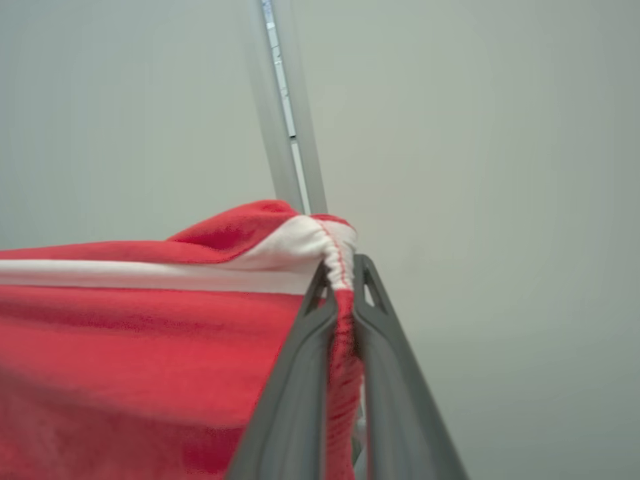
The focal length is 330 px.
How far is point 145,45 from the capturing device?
0.590 meters

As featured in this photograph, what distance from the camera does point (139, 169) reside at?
613mm

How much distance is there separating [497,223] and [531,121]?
13.3cm

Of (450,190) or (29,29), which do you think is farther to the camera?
(29,29)

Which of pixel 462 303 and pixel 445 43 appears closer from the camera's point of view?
pixel 445 43

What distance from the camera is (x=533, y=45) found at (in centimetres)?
36.9

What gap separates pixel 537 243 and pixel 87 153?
78.9cm

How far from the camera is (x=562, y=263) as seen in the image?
42.7 centimetres

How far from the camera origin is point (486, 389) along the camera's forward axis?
50.3 cm

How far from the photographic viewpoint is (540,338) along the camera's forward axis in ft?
1.516

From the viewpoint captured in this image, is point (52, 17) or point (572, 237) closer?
point (572, 237)

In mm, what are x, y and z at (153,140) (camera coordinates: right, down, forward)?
(-306, -183, 613)

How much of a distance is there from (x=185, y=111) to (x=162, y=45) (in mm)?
127

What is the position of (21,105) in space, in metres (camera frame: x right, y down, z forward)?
(-0.573, -0.260, 0.627)

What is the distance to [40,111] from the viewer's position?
0.636 meters

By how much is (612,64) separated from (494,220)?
219 millimetres

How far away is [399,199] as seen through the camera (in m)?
0.460

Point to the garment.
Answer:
(107, 333)
